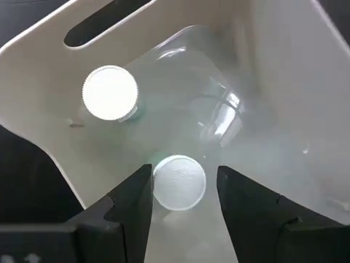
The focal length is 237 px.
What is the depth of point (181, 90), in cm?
17.4
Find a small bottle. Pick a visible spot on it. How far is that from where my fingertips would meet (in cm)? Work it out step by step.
Where the fingertips would meet: at (186, 175), depth ~ 11.0 cm
Small bottle: at (179, 182), depth ~ 9.9 cm
Ahead = object depth - fingertip depth = 9.9 - 11.0 = -1.1 cm
Right of the fingertips ~ -0.4 cm
Down from the fingertips ~ 0.1 cm
Total distance = sqrt(ahead**2 + right**2 + down**2) = sqrt((-1.1)**2 + (-0.4)**2 + 0.1**2) = 1.2 cm
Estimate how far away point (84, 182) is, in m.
0.135
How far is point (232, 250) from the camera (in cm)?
17.5
